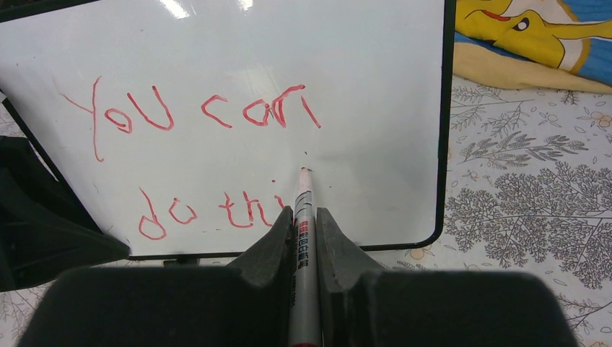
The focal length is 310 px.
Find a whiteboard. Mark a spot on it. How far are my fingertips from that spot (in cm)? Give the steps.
Where the fingertips would meet: pixel (307, 215), depth ≈ 14.9 cm
Whiteboard: pixel (181, 97), depth ≈ 20.4 cm
Ahead = object depth − fingertip depth = 20.4 − 14.9 = 5.5 cm
Right of the fingertips ≈ -8.3 cm
Down from the fingertips ≈ -7.0 cm
Straight-line distance = √(ahead² + right² + down²) = √(5.5² + (-8.3)² + (-7.0)²) = 12.2 cm
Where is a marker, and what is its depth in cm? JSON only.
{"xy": [304, 318], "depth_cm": 8.1}
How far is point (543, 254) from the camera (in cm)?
25.3
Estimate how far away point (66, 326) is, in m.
0.030
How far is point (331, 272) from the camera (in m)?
0.075
